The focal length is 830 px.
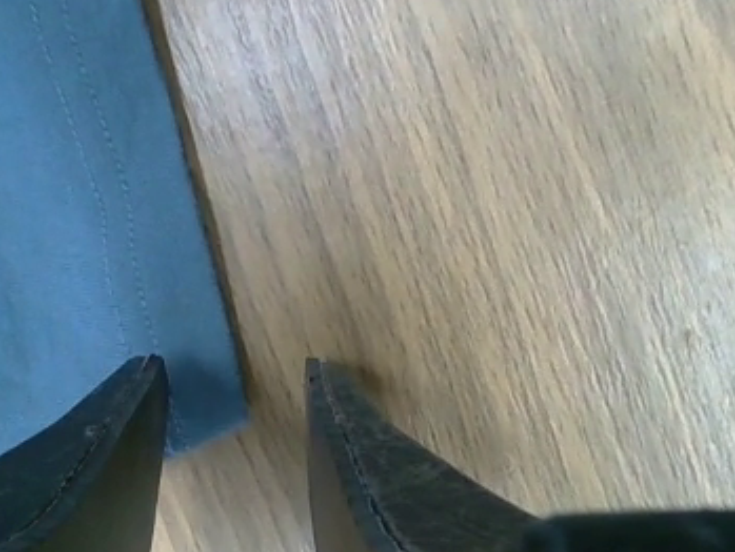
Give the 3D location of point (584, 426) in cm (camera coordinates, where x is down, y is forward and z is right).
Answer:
(2.6, 15.0, 3.8)

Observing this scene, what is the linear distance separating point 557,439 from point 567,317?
0.073 ft

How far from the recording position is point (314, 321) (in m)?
0.15

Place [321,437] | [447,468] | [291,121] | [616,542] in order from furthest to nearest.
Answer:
[291,121], [321,437], [447,468], [616,542]

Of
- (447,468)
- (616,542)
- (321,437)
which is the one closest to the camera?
(616,542)

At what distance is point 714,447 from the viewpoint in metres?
0.15

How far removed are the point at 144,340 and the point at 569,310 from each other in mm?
77

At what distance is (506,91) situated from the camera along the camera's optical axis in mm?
142

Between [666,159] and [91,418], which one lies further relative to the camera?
[666,159]

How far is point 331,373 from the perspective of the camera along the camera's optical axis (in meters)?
0.13

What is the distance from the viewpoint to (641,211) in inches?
5.64

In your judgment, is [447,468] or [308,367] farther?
[308,367]

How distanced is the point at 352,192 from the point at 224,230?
2.5 cm

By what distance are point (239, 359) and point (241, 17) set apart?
6.2 cm

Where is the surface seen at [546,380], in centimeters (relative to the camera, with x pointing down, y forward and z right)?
(1.8, 14.9, 3.1)

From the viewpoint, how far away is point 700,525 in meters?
0.04

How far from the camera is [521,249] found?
146mm

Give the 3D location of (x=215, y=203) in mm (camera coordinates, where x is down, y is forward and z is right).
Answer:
(-13, 150, -28)

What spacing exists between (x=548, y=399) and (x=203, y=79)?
0.08 m

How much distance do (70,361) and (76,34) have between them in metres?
0.06

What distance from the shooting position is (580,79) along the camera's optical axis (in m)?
0.14

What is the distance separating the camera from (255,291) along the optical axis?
152mm
